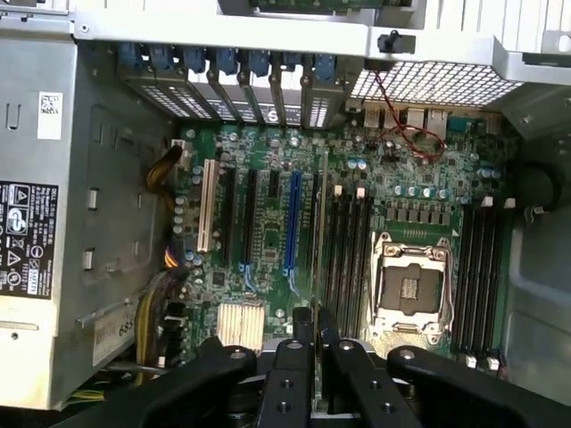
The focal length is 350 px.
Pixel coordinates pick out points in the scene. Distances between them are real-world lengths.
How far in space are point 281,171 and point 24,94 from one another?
0.202 meters

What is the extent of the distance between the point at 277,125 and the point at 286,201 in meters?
0.072

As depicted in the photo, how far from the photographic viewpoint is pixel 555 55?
7.67 inches

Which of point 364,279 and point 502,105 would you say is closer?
point 502,105

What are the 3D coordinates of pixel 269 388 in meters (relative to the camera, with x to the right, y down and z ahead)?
(-0.004, 0.041, 0.084)

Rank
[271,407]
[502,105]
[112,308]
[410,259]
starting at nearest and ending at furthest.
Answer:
[271,407]
[112,308]
[502,105]
[410,259]

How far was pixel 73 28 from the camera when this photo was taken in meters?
0.186

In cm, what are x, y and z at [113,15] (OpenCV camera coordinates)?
(-9.1, -10.7, 18.4)

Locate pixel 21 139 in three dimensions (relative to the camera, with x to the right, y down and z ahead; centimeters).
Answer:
(-14.5, -4.3, 19.2)

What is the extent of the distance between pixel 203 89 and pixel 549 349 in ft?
1.077

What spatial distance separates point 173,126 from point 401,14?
23.4 centimetres

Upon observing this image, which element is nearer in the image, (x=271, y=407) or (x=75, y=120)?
(x=271, y=407)

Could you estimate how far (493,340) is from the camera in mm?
328

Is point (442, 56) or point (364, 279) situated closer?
point (442, 56)

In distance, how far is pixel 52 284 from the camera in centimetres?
19.4

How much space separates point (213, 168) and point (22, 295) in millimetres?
176

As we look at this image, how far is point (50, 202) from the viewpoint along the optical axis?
0.631 ft

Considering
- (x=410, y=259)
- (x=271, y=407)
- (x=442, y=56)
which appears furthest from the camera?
(x=410, y=259)

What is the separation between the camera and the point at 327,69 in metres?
0.211

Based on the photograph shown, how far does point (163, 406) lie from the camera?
0.079 m

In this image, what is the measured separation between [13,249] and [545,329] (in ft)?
1.232

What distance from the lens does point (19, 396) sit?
198mm

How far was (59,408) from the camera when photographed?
0.207 m
